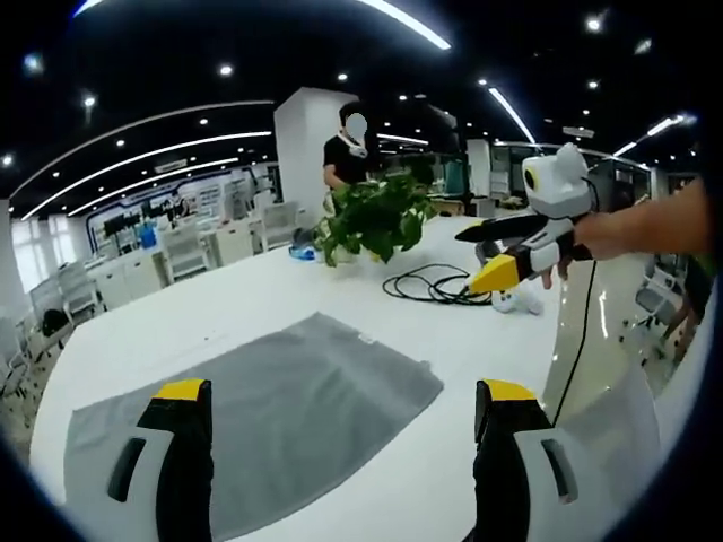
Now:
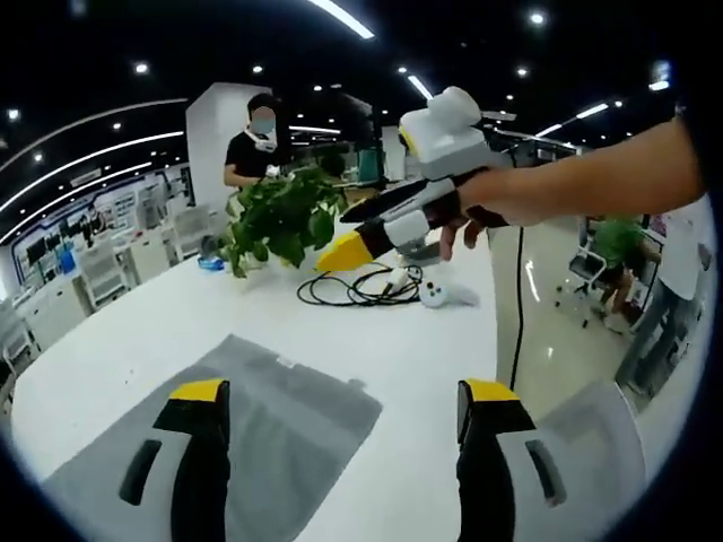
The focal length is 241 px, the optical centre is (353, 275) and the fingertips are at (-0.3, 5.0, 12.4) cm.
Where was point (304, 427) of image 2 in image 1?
[372, 392]
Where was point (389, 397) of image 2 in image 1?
[451, 379]
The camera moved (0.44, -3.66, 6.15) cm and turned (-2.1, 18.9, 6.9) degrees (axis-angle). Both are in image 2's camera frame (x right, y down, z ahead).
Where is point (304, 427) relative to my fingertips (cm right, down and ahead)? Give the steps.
Match in image 1: (372, 392)
Lens distortion: too large to triangulate
Estimated depth ≈ 26.7 cm
Right of the camera ≈ -6.4 cm
Down from the camera ≈ 20.0 cm
From the fingertips = (right, down, depth) - fingertips = (-6.4, 20.0, 26.7) - (-0.3, 5.0, 12.4) = (-6.1, 15.0, 14.3) cm
Is that point where the fingertips would close? no
